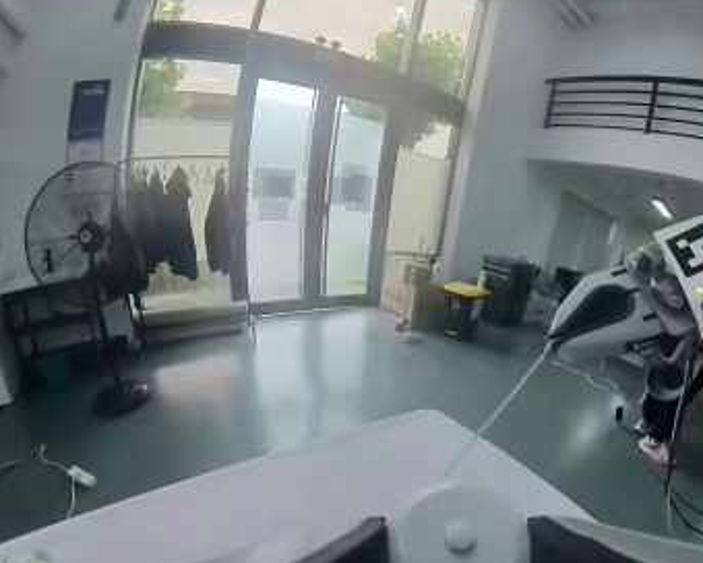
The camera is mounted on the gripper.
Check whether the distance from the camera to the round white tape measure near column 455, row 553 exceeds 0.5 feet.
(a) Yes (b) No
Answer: b
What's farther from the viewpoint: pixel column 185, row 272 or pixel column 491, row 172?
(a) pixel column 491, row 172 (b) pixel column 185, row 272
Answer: a
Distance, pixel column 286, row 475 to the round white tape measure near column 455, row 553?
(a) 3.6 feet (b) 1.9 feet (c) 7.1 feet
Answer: b
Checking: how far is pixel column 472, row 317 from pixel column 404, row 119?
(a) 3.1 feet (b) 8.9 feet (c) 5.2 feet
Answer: b
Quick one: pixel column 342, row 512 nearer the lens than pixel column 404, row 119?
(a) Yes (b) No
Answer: a
